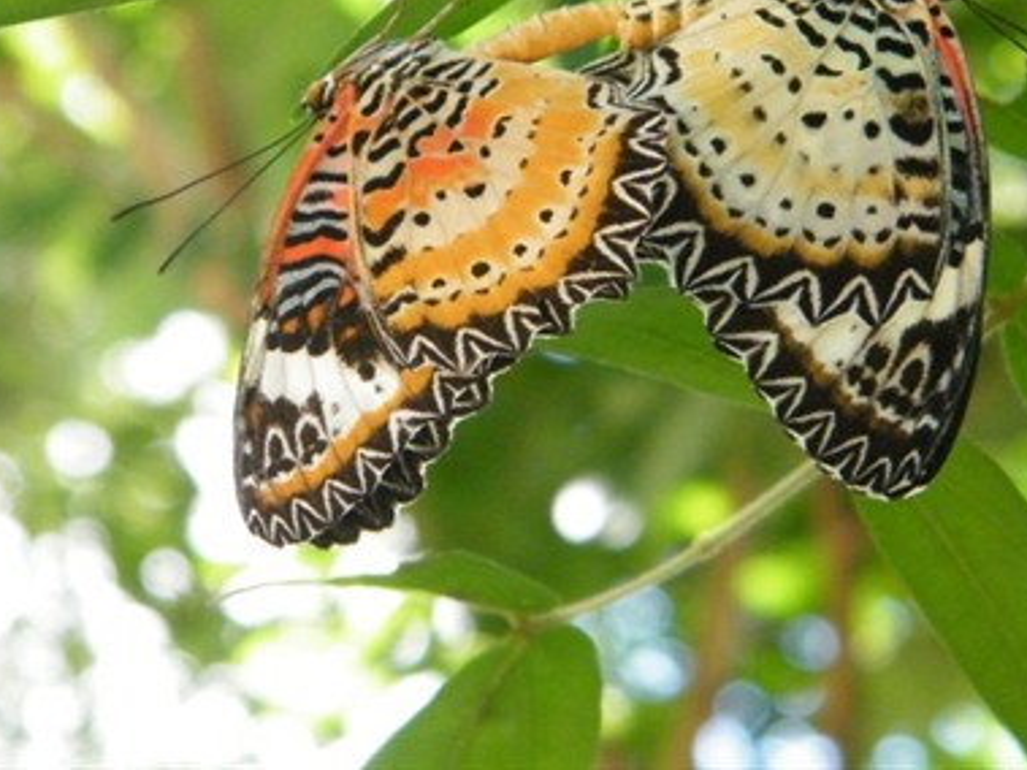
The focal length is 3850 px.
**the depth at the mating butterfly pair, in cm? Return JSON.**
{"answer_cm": 32.4}

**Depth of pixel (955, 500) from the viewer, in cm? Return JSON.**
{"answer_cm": 35.4}

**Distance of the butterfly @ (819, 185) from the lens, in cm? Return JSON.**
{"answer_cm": 32.9}

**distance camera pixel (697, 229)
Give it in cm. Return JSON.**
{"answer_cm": 32.6}

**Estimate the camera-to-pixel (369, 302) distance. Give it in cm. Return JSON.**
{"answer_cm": 34.5}

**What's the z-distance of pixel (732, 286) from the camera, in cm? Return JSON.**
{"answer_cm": 32.6}

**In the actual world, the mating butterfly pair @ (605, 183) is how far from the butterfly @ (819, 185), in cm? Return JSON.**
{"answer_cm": 1.9}

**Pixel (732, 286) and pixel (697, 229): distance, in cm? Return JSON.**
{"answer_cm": 0.6}

